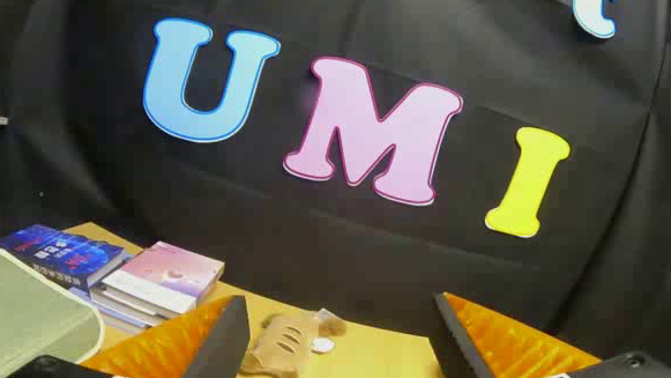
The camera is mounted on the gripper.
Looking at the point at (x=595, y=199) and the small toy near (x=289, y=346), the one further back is the point at (x=595, y=199).
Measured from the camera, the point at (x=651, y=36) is 721 millimetres away.
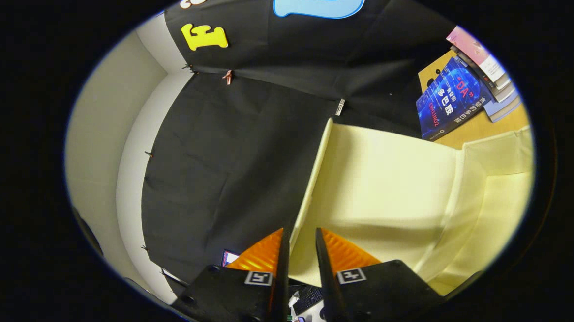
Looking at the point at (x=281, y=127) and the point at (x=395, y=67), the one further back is the point at (x=281, y=127).
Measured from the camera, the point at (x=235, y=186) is 828 millimetres away.
